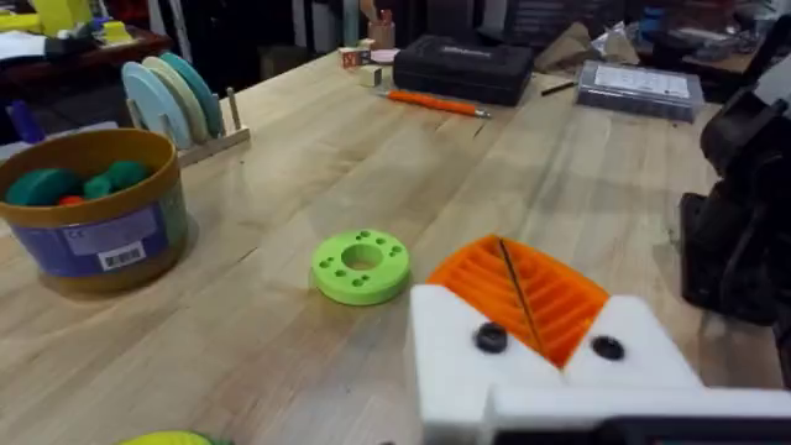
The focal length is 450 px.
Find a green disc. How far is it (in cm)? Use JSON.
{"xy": [361, 258], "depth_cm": 43.0}
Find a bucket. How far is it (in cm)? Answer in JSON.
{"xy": [105, 242], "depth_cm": 35.7}
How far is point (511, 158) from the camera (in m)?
0.618
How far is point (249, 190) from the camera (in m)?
0.541
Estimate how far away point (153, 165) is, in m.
0.445
